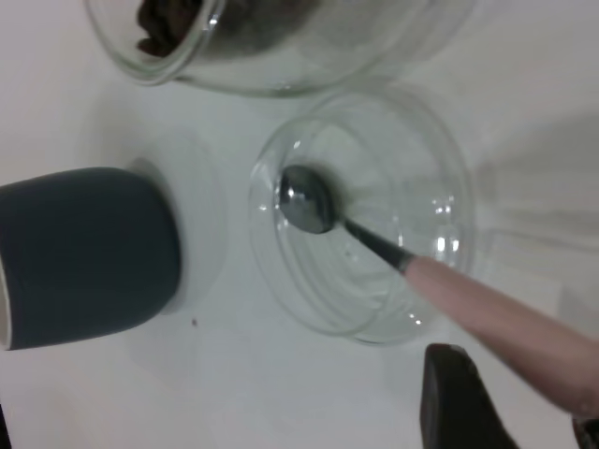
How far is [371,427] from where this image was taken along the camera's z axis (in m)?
0.22

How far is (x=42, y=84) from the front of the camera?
0.44 meters

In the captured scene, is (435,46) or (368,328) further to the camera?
(368,328)

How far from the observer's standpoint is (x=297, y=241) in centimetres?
23.4

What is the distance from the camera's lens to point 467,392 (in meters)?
0.10

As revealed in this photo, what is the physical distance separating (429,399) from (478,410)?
21 millimetres

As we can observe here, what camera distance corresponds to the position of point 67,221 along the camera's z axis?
0.28 metres

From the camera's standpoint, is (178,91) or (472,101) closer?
(472,101)

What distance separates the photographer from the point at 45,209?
0.27m

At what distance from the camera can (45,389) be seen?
610mm

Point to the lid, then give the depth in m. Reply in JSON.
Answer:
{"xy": [374, 215], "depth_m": 0.198}

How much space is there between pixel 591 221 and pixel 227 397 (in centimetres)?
21.4

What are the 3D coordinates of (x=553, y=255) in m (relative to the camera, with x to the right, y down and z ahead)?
(0.068, 0.007, 0.152)

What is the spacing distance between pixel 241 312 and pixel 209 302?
0.098ft

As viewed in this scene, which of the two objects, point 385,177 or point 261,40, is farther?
point 385,177

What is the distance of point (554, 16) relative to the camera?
0.14 metres

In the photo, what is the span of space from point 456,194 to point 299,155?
71 millimetres

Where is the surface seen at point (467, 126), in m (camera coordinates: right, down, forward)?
(0.050, -0.030, 0.164)
